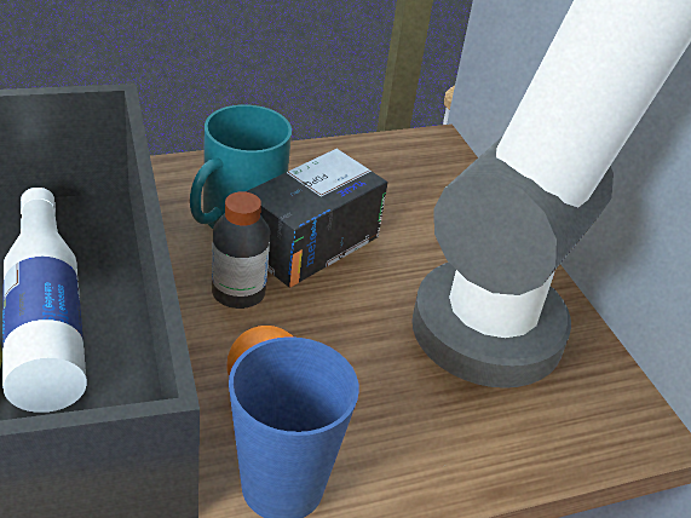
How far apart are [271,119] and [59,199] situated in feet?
0.735

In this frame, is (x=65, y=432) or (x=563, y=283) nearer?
(x=65, y=432)

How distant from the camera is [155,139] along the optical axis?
255.9cm

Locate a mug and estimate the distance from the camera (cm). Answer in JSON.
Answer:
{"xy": [237, 163], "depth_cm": 84.7}

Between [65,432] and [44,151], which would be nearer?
[65,432]

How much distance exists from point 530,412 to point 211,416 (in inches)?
10.32

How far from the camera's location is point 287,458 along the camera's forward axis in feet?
1.985

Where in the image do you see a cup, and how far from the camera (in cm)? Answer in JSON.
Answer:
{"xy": [292, 403], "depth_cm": 68.1}

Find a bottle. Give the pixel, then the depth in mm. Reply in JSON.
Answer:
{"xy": [41, 314], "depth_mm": 710}

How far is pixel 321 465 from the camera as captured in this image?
24.62 inches

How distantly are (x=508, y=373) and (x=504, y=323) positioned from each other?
0.041m

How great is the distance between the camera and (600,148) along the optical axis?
2.147ft

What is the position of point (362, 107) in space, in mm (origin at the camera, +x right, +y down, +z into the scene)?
(51, -457, 2809)

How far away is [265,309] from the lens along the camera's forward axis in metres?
0.833

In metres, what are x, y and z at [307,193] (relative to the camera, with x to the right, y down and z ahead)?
(-0.034, -0.060, 0.855)

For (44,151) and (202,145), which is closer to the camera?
(44,151)

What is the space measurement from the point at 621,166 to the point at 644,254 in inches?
3.12

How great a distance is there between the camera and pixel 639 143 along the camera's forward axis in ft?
2.581

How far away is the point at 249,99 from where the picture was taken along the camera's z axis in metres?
2.771

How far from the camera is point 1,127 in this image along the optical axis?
851 mm
